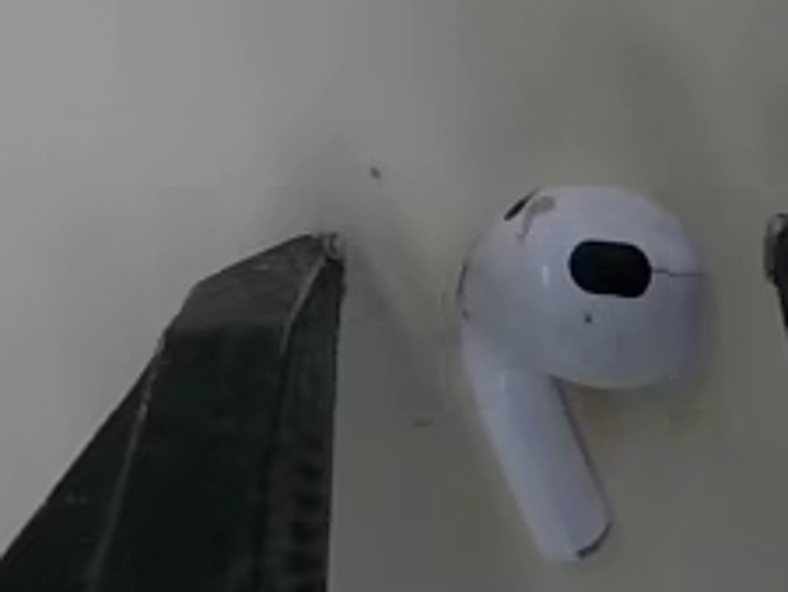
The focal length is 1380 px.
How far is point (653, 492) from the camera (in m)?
0.108
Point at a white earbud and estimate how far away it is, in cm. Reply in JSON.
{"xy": [579, 288], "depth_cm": 10.2}
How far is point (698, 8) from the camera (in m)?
0.102
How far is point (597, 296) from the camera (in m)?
0.102
